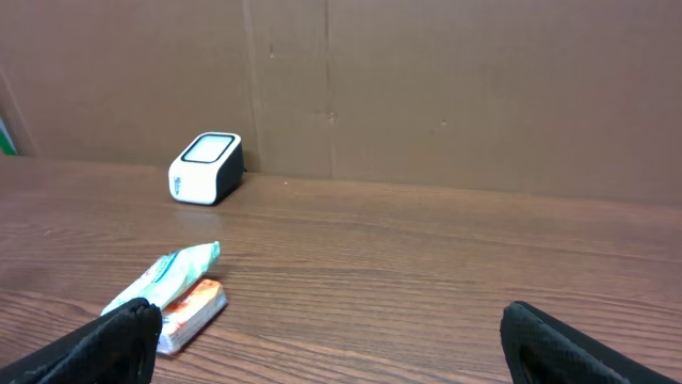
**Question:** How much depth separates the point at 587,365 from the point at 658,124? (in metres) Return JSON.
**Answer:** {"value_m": 0.434}

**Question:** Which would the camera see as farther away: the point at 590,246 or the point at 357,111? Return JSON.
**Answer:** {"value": "point at 357,111"}

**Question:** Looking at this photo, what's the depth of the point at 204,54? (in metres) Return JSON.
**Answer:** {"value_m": 0.622}

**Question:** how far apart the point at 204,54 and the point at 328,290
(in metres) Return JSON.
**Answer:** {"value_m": 0.489}

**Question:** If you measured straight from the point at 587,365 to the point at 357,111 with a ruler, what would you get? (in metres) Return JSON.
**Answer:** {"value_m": 0.559}

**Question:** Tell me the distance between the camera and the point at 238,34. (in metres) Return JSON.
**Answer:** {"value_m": 0.590}

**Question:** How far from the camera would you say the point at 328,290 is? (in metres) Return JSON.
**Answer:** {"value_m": 0.378}

